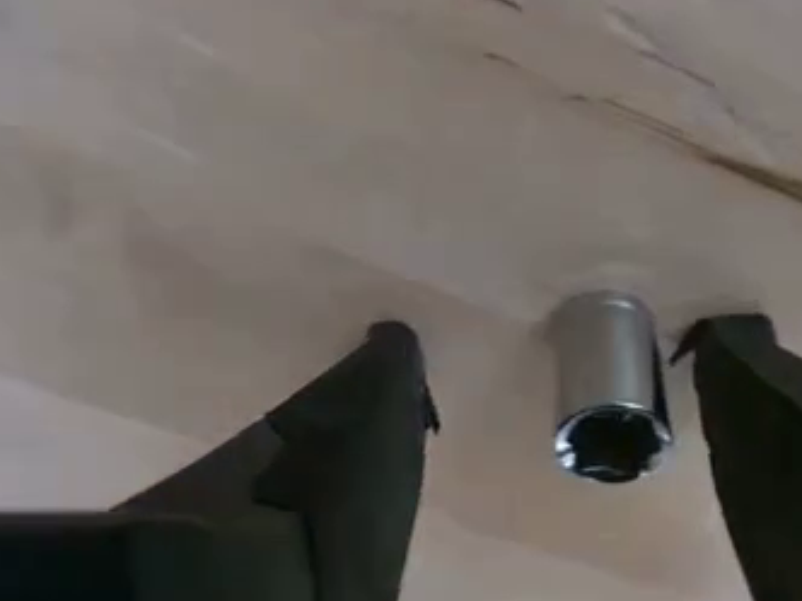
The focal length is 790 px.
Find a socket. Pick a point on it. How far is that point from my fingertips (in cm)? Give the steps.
Where the fingertips would meet: at (573, 347), depth ≈ 10.9 cm
Socket: at (609, 389), depth ≈ 8.9 cm
Forward = object depth − fingertip depth = 8.9 − 10.9 = -2.0 cm
Right of the fingertips ≈ 0.2 cm
Down from the fingertips ≈ 0.1 cm
Straight-line distance = √(forward² + right² + down²) = √((-2.0)² + 0.2² + 0.1²) = 2.0 cm
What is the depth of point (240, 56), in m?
0.087
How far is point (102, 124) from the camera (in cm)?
9.2
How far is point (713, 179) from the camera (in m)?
0.092
